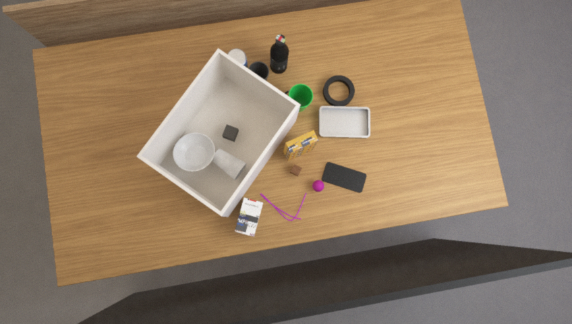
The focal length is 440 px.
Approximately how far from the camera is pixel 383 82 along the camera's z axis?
156.8cm

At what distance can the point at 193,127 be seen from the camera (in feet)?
4.97

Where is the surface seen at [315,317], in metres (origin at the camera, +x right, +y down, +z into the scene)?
(0.147, 0.781, 2.231)

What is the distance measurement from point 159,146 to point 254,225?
384 millimetres

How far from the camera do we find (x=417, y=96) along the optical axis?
156.7cm

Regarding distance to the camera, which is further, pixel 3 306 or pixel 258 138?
pixel 3 306

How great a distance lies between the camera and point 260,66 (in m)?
1.49

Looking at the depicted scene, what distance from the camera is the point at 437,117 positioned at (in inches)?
61.42

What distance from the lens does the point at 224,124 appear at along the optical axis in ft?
4.99

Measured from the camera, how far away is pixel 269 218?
4.884ft

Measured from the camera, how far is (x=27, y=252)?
2.21m

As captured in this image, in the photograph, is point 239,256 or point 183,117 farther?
point 239,256

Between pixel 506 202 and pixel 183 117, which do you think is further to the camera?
pixel 506 202

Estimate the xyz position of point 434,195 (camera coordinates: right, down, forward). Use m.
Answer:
(0.510, 0.115, 1.523)

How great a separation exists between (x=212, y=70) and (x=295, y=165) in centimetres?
40.8

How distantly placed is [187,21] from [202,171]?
59.4 cm

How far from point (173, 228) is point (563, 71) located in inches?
89.35
